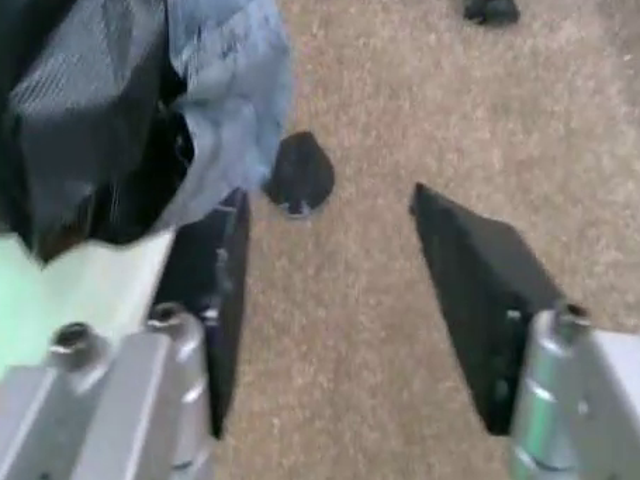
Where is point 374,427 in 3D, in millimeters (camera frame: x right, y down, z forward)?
(37, 97, 325)

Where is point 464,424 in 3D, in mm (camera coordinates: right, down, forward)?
(99, 95, 326)

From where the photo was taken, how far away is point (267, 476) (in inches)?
12.31

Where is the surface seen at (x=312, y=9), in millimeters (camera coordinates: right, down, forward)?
(-9, -179, 465)

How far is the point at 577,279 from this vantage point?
1.190ft

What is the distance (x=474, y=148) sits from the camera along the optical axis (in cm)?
40.4

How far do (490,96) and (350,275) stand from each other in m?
0.186

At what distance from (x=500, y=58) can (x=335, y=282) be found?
23.3 centimetres

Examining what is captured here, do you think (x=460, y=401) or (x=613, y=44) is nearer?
(x=460, y=401)

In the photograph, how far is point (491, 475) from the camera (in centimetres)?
31.3

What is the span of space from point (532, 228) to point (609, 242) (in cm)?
5.8

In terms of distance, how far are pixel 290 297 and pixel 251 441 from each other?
0.279ft

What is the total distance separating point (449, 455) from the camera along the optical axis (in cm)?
31.8

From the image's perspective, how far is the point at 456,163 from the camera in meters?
0.399

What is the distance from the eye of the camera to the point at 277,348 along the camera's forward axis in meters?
0.343

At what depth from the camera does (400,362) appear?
0.341m

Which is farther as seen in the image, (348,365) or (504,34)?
(504,34)

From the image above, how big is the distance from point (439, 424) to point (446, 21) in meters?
0.292

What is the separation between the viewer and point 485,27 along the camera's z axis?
452 mm

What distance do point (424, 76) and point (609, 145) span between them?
16.2 centimetres
